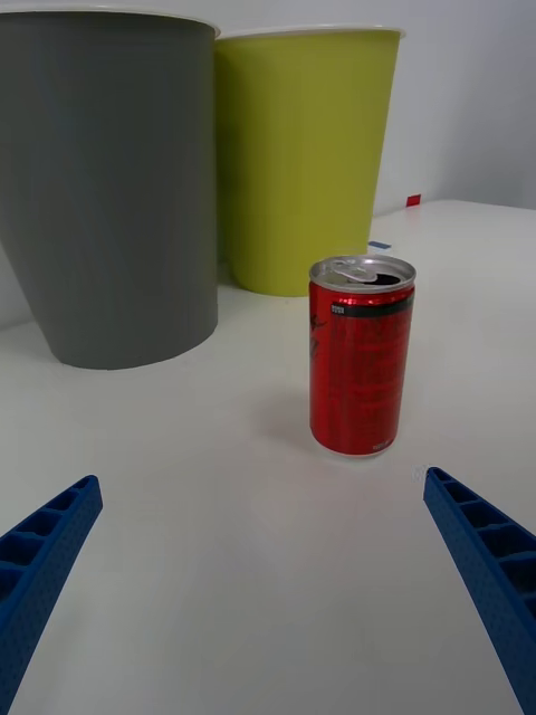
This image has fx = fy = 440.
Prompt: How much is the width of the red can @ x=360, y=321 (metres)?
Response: 0.048 m

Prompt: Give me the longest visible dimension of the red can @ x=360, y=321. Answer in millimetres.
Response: 107 mm

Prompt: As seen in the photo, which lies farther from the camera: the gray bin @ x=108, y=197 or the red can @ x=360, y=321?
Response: The gray bin

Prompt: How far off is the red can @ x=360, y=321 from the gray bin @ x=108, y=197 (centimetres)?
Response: 18.8 cm

